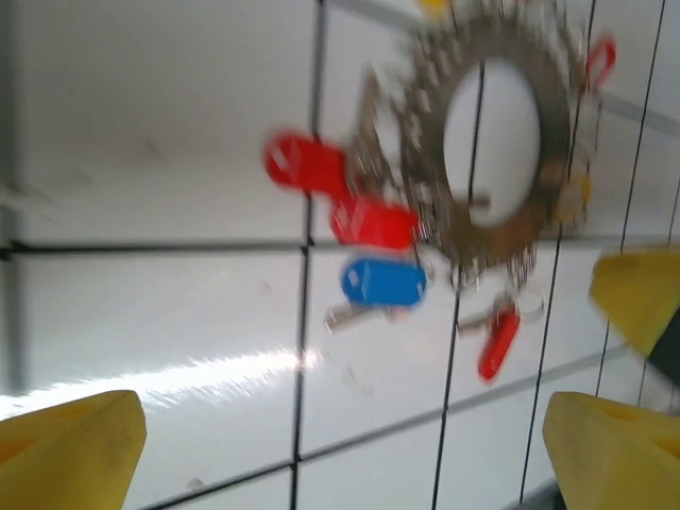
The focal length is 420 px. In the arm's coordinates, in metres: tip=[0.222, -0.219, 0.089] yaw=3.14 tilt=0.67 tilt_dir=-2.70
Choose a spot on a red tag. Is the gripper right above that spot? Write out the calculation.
Red tag: at (506, 326)
Where the gripper would land: (216, 315)
Offset right in the image ≈ 0.179 m
Offset up in the image ≈ -0.041 m
Image right, in the arm's axes = (cos(yaw), sin(yaw)) = (cos(3.14), sin(3.14)) = (-1.000, 0.002)
Image up, in the arm's axes = (-sin(yaw), cos(yaw)) = (-0.002, -1.000)
Move = offset right × image right + offset up × image up = 0.179 × (-1.000, 0.002) + (-0.041) × (-0.002, -1.000) = (-0.179, 0.041) m
Target = tip + move = (0.222, -0.219) + (-0.179, 0.041) = (0.043, -0.178) m
Distance to move = √((-0.179)² + 0.041²) = 0.184 m
Lined up (within 0.02 m)? 0.184 ≥ 0.02, so no
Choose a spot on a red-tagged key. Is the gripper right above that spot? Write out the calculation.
Red-tagged key: at (362, 220)
Where the gripper would land: (216, 315)
Offset right in the image ≈ 0.066 m
Offset up in the image ≈ 0.032 m
Image right, in the arm's axes = (cos(yaw), sin(yaw)) = (cos(3.14), sin(3.14)) = (-1.000, 0.002)
Image up, in the arm's axes = (-sin(yaw), cos(yaw)) = (-0.002, -1.000)
Move = offset right × image right + offset up × image up = 0.066 × (-1.000, 0.002) + 0.032 × (-0.002, -1.000) = (-0.066, -0.032) m
Target = tip + move = (0.222, -0.219) + (-0.066, -0.032) = (0.156, -0.251) m
Distance to move = √((-0.066)² + (-0.032)²) = 0.073 m
Lined up (within 0.02 m)? 0.073 ≥ 0.02, so no
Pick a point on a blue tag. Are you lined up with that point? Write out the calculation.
Blue tag: at (374, 282)
Where the gripper would land: (216, 315)
Offset right in the image ≈ 0.073 m
Offset up in the image ≈ 0.003 m
Image right, in the arm's axes = (cos(yaw), sin(yaw)) = (cos(3.14), sin(3.14)) = (-1.000, 0.002)
Image up, in the arm's axes = (-sin(yaw), cos(yaw)) = (-0.002, -1.000)
Move = offset right × image right + offset up × image up = 0.073 × (-1.000, 0.002) + 0.003 × (-0.002, -1.000) = (-0.073, -0.003) m
Target = tip + move = (0.222, -0.219) + (-0.073, -0.003) = (0.149, -0.222) m
Distance to move = √((-0.073)² + (-0.003)²) = 0.073 m
Lined up (within 0.02 m)? 0.073 ≥ 0.02, so no
